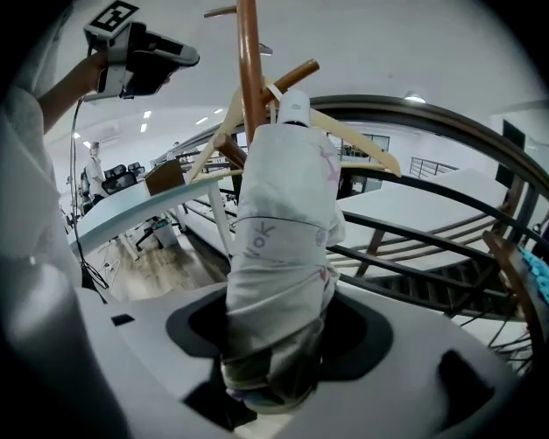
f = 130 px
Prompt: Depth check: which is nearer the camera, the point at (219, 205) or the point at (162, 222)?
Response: The point at (219, 205).

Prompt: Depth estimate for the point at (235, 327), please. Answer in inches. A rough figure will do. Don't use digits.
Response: Three inches.

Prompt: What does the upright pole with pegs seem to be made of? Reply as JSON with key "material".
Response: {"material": "wood"}

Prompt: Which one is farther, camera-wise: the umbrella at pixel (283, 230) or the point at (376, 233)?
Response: The point at (376, 233).

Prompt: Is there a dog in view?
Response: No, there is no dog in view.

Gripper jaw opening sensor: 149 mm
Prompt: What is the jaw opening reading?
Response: 149 mm

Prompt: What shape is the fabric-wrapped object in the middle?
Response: It is long and roughly cylindrical.

